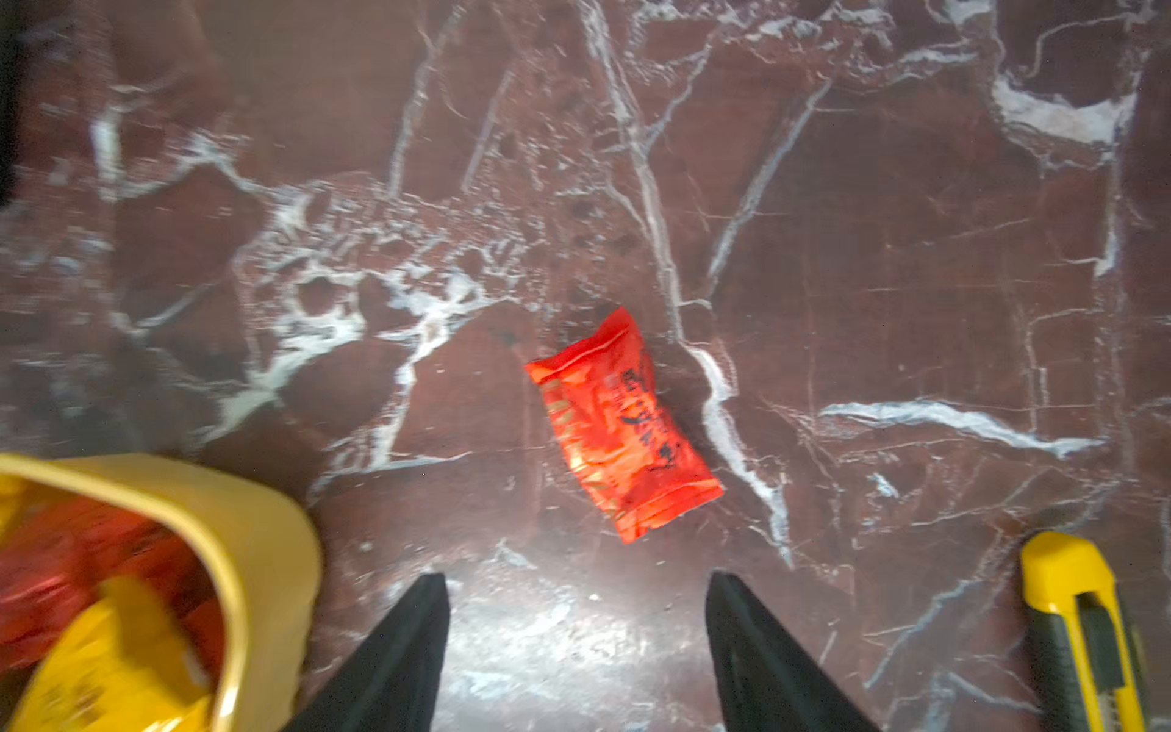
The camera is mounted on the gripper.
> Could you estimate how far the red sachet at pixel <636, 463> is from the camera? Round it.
~18cm.
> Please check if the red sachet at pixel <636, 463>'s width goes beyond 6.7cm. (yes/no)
No.
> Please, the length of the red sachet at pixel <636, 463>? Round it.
~9cm.
